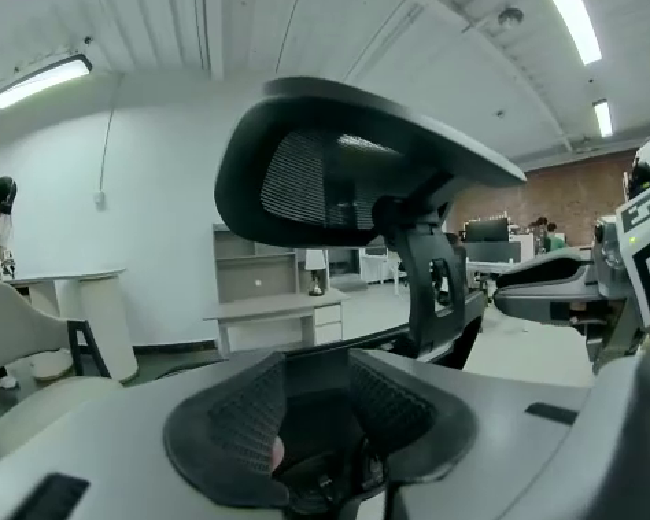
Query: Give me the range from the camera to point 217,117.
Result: 1.43 m.
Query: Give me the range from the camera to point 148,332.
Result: 1.28 m.
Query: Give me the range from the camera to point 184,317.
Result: 1.39 m.
